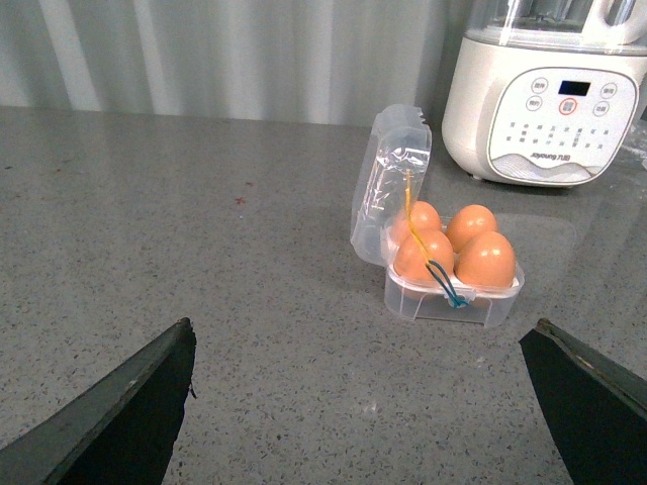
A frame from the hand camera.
(1) How far away along the pointing direction is the egg at pixel <486, 263> from the gripper fingertips?
Solution: Around 15.7 centimeters to go.
(2) What lateral correction lines the TCP up with the egg at pixel <486, 263>?
Solution: Just about 10.4 centimeters to the right.
